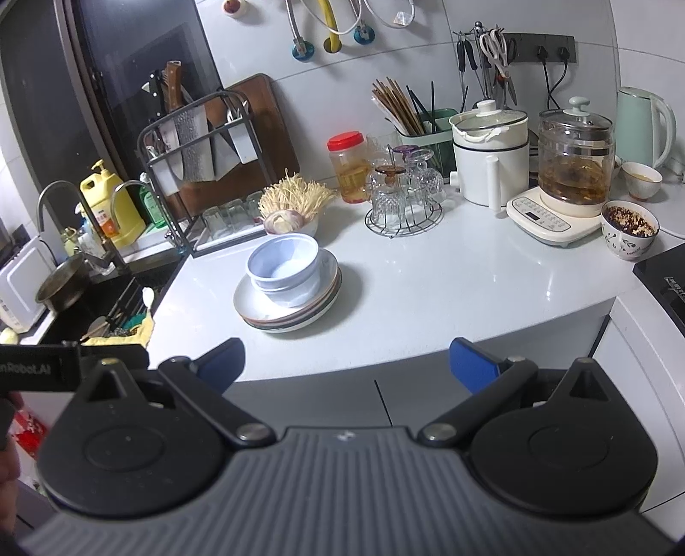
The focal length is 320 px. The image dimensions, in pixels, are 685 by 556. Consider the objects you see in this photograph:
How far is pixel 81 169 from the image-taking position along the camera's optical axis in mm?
884

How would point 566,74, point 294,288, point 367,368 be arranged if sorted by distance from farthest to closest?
point 566,74 > point 294,288 > point 367,368

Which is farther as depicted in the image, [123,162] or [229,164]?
[123,162]

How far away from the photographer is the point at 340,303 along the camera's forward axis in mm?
506

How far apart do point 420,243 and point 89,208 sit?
99.6cm

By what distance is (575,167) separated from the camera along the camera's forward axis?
41.6cm

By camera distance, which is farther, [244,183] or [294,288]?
[244,183]

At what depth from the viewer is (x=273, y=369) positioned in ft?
1.40

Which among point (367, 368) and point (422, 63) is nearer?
point (367, 368)

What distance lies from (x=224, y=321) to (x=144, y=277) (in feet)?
1.74

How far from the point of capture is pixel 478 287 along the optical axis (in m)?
0.45

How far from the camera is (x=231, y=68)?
0.67 metres

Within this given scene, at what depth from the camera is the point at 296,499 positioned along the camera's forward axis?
0.04 m

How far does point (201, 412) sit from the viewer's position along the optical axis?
0.198ft

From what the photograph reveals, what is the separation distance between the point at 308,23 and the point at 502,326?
772 millimetres

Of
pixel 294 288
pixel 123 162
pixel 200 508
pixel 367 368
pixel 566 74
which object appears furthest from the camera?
pixel 123 162

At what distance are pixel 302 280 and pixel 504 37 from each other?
724 millimetres

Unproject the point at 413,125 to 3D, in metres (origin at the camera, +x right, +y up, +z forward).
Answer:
(0.160, 0.326, 0.691)

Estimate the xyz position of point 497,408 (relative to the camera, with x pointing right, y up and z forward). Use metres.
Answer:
(0.036, -0.035, 0.063)

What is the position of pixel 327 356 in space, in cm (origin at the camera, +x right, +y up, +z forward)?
(-2.6, -13.0, 42.3)

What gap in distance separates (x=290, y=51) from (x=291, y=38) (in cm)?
3.7

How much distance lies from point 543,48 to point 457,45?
0.963 feet

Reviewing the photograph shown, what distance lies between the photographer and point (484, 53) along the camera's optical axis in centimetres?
54.6
